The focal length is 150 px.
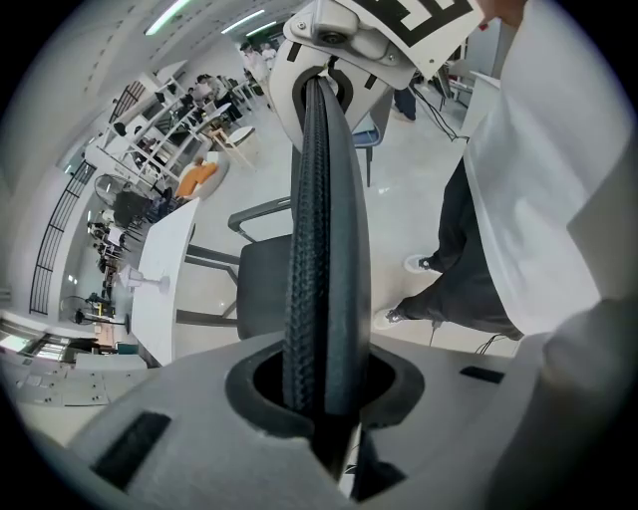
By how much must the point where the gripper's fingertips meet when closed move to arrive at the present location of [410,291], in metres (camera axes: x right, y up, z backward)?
(0.607, -0.196, -0.782)

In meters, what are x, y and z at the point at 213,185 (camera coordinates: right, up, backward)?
(-1.541, 1.018, -1.866)

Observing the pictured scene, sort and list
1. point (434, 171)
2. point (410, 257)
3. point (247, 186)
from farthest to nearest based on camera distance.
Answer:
1. point (247, 186)
2. point (434, 171)
3. point (410, 257)

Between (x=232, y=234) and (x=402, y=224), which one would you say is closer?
(x=402, y=224)

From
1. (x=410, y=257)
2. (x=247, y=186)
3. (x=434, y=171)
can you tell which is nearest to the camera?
(x=410, y=257)

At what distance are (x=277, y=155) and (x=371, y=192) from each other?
52.43 inches

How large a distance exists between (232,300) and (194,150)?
4103 mm

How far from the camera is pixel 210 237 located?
5.338 ft

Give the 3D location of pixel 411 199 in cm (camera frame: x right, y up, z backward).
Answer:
(75.4, 43.8, -105.9)

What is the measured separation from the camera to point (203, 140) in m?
2.65

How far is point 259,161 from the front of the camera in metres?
1.78

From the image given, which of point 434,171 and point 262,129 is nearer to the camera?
point 434,171

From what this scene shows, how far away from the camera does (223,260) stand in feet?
2.73

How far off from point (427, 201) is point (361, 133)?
72.7 cm

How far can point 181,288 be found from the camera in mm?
1489

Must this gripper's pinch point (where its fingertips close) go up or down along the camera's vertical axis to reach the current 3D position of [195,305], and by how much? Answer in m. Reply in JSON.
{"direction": "down", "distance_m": 0.508}

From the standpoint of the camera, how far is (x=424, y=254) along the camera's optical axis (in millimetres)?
931

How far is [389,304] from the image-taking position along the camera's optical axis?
907 millimetres

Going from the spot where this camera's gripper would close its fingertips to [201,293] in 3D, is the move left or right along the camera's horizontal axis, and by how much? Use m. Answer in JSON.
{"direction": "left", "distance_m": 1.239}

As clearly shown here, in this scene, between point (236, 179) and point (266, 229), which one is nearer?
point (266, 229)

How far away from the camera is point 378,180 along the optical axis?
1.19 meters

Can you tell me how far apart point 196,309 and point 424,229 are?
2.25 m

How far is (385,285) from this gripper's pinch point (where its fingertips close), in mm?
965

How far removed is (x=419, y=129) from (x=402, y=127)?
0.20 m

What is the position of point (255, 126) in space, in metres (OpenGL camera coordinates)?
(-1.208, 2.512, -2.289)

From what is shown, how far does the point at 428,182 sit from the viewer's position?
105.3 centimetres

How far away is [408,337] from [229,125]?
4.81m
